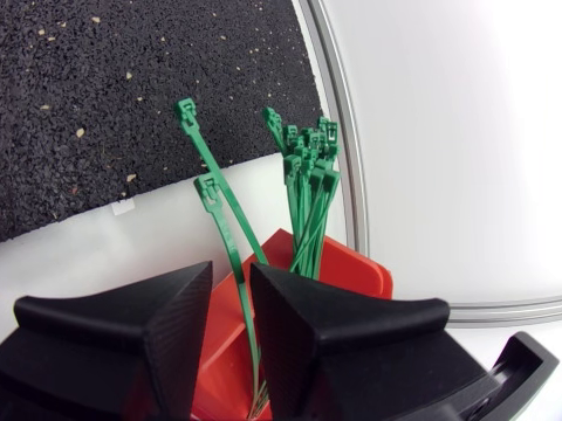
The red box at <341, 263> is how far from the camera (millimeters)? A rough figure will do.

187

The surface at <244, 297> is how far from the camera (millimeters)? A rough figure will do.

125

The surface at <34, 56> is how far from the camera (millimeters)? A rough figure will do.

68

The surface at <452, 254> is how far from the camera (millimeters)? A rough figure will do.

451

